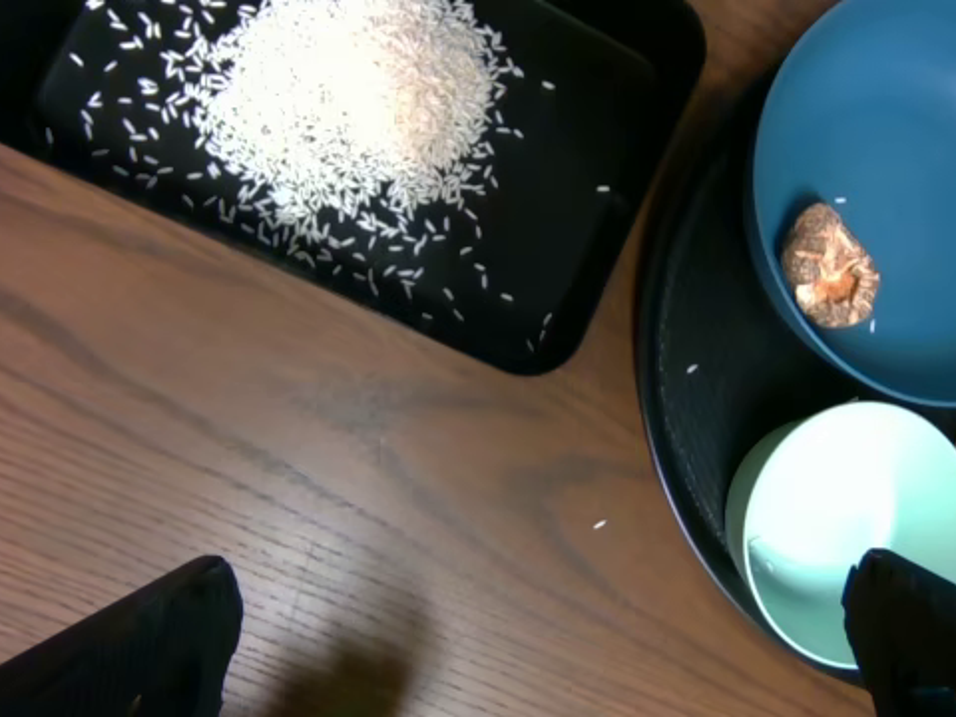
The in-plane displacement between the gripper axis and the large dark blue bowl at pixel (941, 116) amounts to 0.213 m right and 0.038 m up.
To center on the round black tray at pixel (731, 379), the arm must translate right.
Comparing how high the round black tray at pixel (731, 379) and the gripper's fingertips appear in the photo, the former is higher.
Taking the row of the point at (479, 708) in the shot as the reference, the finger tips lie above it.
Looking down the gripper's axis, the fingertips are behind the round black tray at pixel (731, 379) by 0.220 m.
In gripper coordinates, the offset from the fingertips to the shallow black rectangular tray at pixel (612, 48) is 0.034 m right, 0.070 m up and 0.288 m forward.
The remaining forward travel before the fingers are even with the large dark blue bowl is 0.297 m.
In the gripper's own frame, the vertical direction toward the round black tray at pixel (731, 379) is down.
